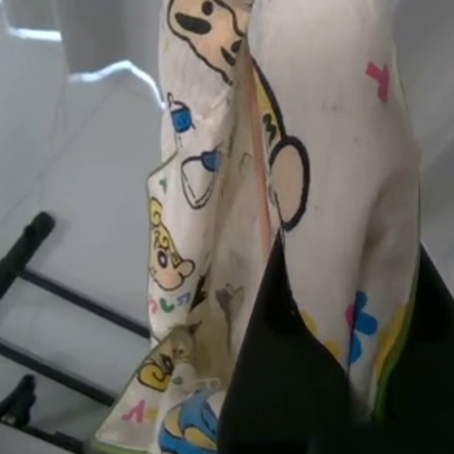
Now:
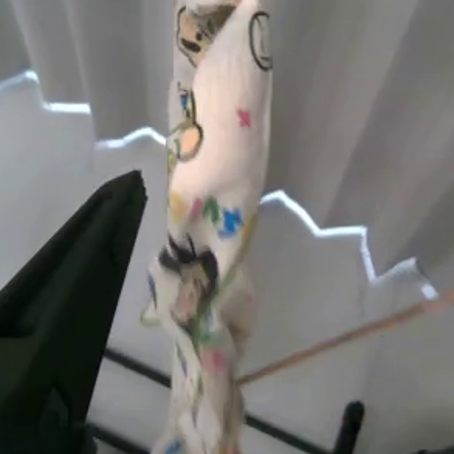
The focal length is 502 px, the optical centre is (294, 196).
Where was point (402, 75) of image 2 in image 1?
[410, 17]
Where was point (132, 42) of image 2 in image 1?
out of view
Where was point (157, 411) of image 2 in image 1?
[134, 362]
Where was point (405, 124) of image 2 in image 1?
[408, 73]
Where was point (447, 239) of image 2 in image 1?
[441, 196]
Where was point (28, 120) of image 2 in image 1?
out of view
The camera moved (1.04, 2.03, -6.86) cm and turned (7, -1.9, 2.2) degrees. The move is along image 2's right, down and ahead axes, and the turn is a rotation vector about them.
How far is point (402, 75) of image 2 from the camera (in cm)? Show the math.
Match in image 1: (410, 17)
Lens distortion: small
With the camera's turn undone = (410, 17) rotated by (-7, 1.9, -2.2) degrees = (418, 78)
Shift in x = 418 - 402 = 16 px
Pixels from centre = 418 - 294 = 124 px
Depth = (focal length * move right - pixels from centre * move ahead) / shift = (502 * 1.04 - 124 * (-6.86)) / 16 = (522.08 - (-850.64)) / 16 = 1372.72 / 16 = 85.8 cm
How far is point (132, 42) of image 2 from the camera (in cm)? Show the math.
Match in image 1: out of view, so can't triangulate
Depth by eye ~ 109.9 cm
